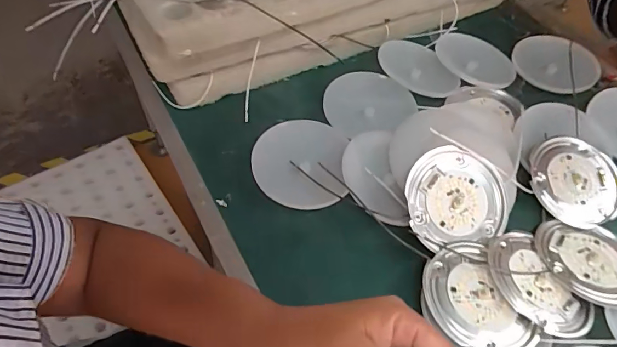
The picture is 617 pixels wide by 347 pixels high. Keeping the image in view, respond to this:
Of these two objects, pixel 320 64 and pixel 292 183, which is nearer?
pixel 292 183

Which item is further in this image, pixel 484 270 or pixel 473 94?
pixel 473 94

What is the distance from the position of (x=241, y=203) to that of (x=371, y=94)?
0.695 ft

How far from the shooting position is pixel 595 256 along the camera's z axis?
1.337 feet

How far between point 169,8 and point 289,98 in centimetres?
17.3

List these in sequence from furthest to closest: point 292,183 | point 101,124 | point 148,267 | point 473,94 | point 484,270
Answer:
point 101,124 > point 473,94 > point 292,183 > point 484,270 > point 148,267

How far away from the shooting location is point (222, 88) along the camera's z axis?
0.521 meters

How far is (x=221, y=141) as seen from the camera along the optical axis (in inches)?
19.38

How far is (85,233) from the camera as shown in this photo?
1.130 feet

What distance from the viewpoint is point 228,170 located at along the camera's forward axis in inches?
18.47

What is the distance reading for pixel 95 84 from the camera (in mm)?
1620

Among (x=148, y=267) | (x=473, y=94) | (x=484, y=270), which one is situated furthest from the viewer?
(x=473, y=94)

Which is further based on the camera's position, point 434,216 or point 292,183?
point 292,183

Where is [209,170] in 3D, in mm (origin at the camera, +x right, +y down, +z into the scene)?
(-110, -3, 470)

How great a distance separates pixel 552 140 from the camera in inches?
18.75

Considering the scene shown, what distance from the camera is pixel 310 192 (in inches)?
17.18

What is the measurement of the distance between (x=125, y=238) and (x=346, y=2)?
0.363 metres

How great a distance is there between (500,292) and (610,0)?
1.253ft

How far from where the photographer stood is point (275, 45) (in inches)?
20.38

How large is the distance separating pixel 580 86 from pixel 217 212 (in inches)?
19.24

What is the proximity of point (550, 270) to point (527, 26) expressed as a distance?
446 millimetres

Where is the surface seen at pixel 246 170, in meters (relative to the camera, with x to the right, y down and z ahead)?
(-0.067, -0.003, 0.465)

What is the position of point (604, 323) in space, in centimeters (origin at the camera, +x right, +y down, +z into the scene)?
(26.2, 13.3, 36.1)
